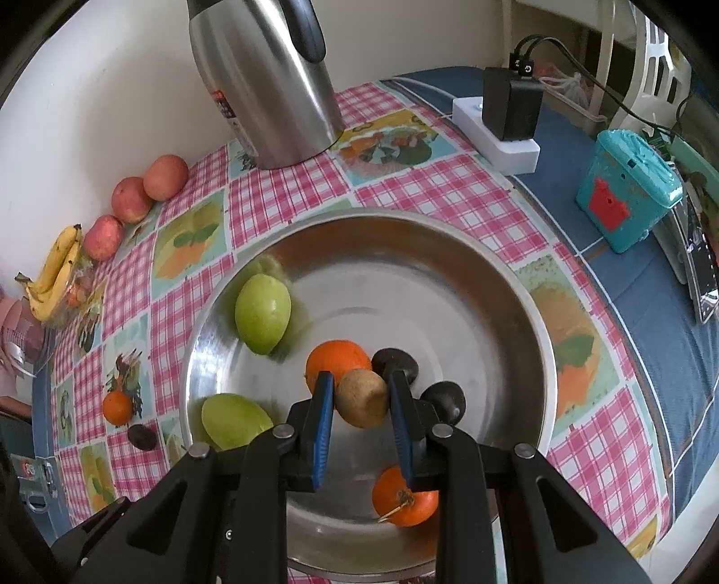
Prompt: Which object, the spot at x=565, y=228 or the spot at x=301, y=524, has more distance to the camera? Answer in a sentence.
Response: The spot at x=565, y=228 is the more distant one.

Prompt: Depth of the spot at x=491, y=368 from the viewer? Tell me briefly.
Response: 15.0 centimeters or so.

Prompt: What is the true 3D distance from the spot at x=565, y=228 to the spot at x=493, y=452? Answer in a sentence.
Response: The distance is about 20.2 centimeters.

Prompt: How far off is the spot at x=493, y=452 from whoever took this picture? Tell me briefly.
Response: 7.2 centimeters.

